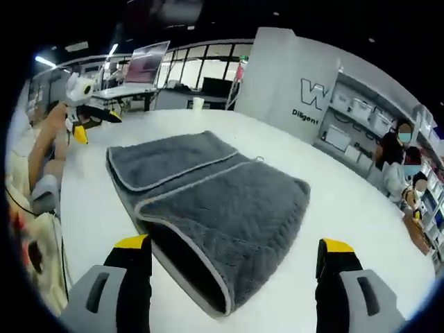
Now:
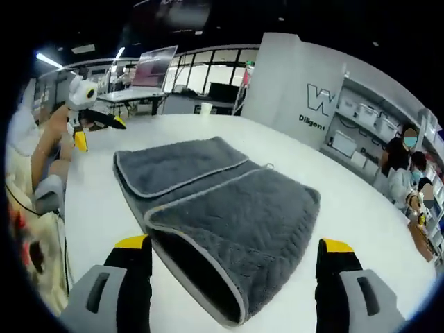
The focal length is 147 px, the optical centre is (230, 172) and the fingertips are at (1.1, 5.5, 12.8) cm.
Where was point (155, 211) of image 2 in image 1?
[145, 203]
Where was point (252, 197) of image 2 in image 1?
[241, 191]
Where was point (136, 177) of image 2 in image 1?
[127, 172]
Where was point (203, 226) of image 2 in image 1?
[191, 217]
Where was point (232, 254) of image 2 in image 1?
[217, 243]
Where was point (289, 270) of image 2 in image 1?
[276, 261]
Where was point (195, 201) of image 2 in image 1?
[184, 193]
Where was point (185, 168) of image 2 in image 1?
[175, 162]
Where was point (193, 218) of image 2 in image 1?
[181, 210]
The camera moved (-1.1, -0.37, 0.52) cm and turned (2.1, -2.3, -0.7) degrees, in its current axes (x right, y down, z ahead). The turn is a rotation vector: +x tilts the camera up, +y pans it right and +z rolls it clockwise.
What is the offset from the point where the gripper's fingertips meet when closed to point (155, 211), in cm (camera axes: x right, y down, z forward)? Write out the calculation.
Match in image 1: (145, 203)
Lens distortion: too large to triangulate
Estimated depth ≈ 17.8 cm
Right of the camera ≈ -10.2 cm
Down from the camera ≈ 5.3 cm
Offset = (right, down, depth) - fingertips = (-10.2, 5.3, 17.8) - (1.1, 5.5, 12.8) = (-11.3, -0.2, 5.0) cm
Would closing now pinch that exact spot? no
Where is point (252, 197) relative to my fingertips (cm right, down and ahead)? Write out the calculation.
Match in image 1: (241, 191)
Lens distortion: small
Without the rotation = (241, 191) rotated by (-2.1, 2.3, 0.7) degrees = (247, 197)
Parallax in x = 247 - 252 = -5 px, too small to triangulate
Estimated depth ≈ 27.2 cm
Right of the camera ≈ 4.3 cm
Down from the camera ≈ 4.7 cm
Offset = (right, down, depth) - fingertips = (4.3, 4.7, 27.2) - (1.1, 5.5, 12.8) = (3.2, -0.8, 14.4) cm
Would closing now pinch that exact spot? no
